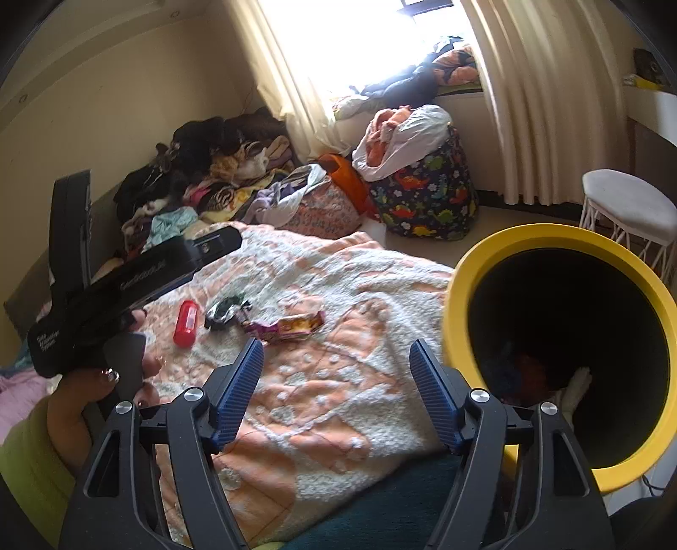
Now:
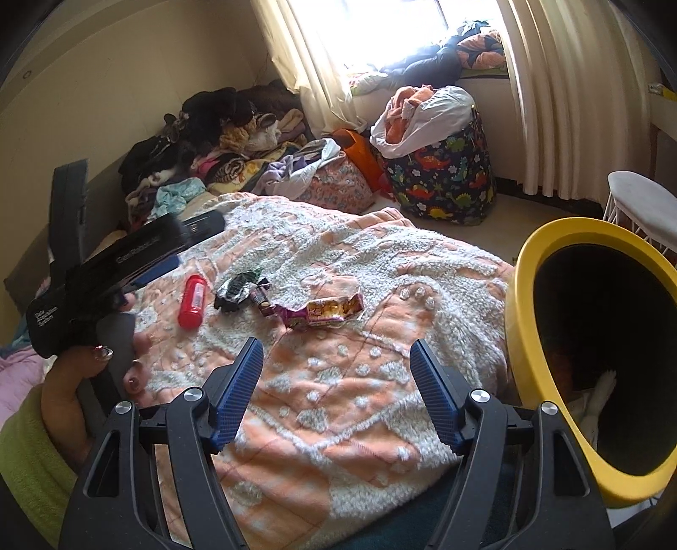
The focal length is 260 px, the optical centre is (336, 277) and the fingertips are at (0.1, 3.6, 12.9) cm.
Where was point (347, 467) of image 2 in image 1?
[308, 453]
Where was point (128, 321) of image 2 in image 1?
[138, 339]
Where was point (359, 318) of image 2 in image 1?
[320, 330]
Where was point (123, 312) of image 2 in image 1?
[131, 332]
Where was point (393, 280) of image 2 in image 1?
[353, 297]
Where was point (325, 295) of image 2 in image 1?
[296, 313]
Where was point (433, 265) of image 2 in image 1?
[388, 282]
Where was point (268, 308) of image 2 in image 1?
[248, 326]
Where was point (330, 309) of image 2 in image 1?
[298, 324]
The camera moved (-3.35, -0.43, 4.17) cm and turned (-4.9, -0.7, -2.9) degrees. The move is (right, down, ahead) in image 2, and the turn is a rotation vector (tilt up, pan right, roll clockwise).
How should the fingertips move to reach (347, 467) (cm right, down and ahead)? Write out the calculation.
Same point in image 1: (308, 453)
Lens distortion: too large to triangulate
Estimated depth ≈ 14.0 cm
Right of the camera ≈ 0.7 cm
Down from the camera ≈ 12.7 cm
Offset = (right, down, depth) - fingertips = (0.7, 12.7, 14.0) - (0.1, 3.6, 12.9) = (0.6, 9.1, 1.1) cm
If I closed now, would that point be between the fingertips? no
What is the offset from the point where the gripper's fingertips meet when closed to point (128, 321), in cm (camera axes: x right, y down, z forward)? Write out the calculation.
Same point in image 1: (138, 339)
Lens distortion: too large to triangulate
Estimated depth ≈ 14.2 cm
Right of the camera ≈ -15.1 cm
Down from the camera ≈ 3.2 cm
Offset = (right, down, depth) - fingertips = (-15.1, 3.2, 14.2) - (0.1, 3.6, 12.9) = (-15.2, -0.4, 1.3) cm
If I closed now, would that point be between the fingertips? no
